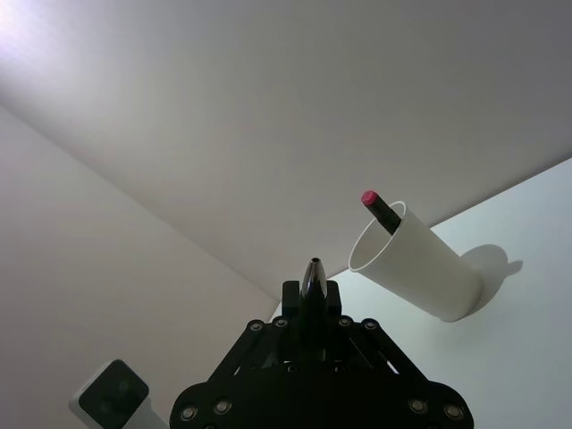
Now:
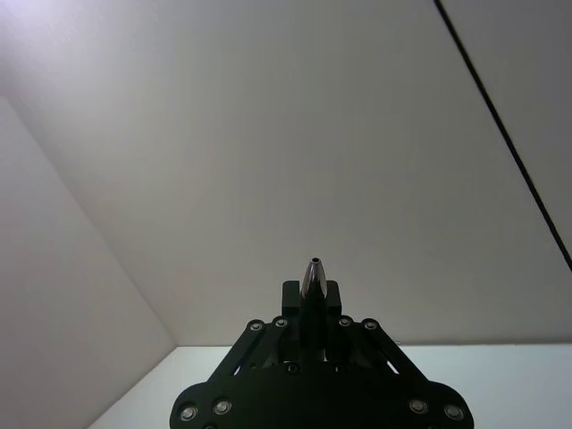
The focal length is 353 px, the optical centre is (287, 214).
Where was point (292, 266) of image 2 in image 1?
[340, 177]
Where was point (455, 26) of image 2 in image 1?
out of view
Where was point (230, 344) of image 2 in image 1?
hidden
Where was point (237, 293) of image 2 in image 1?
[305, 228]
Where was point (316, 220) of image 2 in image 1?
[341, 119]
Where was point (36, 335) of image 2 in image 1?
[161, 326]
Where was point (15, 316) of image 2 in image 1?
[140, 315]
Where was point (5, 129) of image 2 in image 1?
[69, 170]
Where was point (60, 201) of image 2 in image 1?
[134, 213]
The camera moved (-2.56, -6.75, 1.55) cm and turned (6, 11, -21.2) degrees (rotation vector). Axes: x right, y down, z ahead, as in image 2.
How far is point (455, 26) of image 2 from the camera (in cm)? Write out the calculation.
Match in image 1: out of view, so can't triangulate
Estimated depth ≈ 27.5 cm
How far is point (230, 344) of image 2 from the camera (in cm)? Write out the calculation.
Match in image 1: hidden, so can't triangulate
Estimated depth ≈ 81.3 cm
